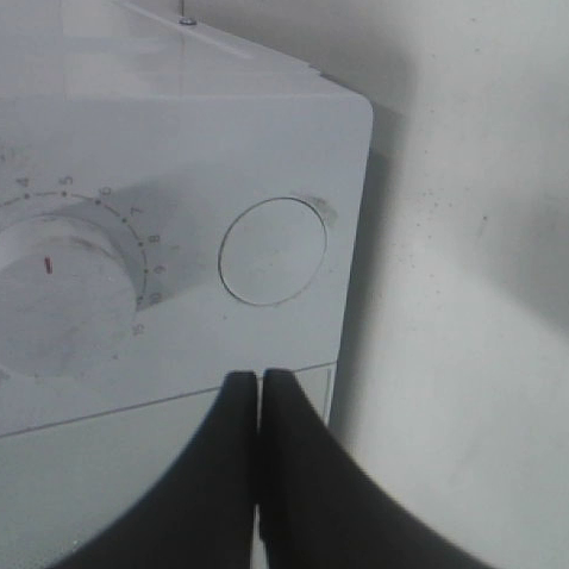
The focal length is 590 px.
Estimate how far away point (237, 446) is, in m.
0.087
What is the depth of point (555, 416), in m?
0.145
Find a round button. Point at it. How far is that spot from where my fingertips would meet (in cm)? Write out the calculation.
Where the fingertips would meet: pixel (254, 415), depth ≈ 12.0 cm
Round button: pixel (273, 247), depth ≈ 17.6 cm
Forward = object depth - fingertip depth = 17.6 - 12.0 = 5.6 cm
Right of the fingertips ≈ 0.6 cm
Down from the fingertips ≈ -3.5 cm
Total distance = √(forward² + right² + down²) = √(5.6² + 0.6² + (-3.5)²) = 6.6 cm
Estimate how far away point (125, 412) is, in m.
0.180
